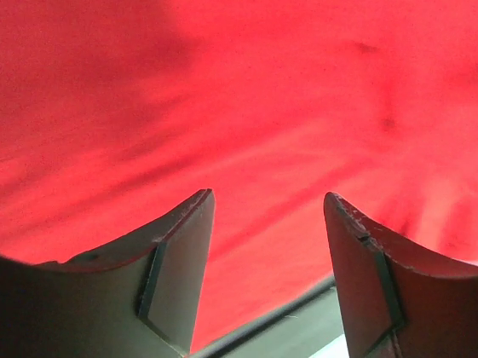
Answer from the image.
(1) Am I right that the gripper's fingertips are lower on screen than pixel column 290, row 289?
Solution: nope
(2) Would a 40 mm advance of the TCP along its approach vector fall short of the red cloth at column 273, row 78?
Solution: yep
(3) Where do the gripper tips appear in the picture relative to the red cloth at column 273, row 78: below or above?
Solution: below
